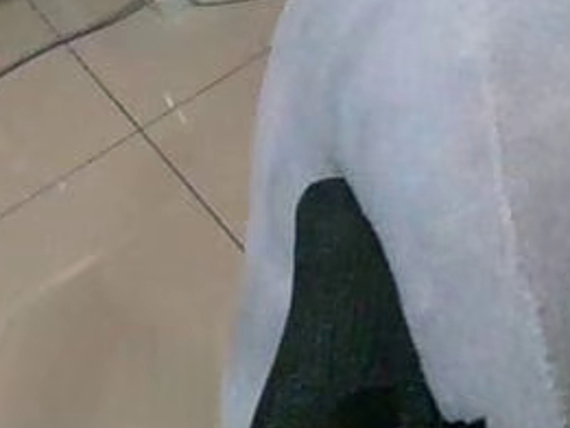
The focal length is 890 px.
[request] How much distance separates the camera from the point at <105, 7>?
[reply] 123 cm
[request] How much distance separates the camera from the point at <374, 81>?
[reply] 8 cm
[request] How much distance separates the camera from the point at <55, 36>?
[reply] 122 cm
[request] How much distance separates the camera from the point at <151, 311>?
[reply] 86 cm
